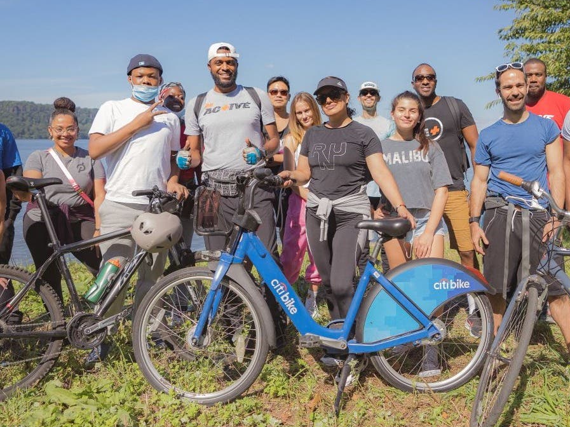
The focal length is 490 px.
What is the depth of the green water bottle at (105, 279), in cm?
382.4
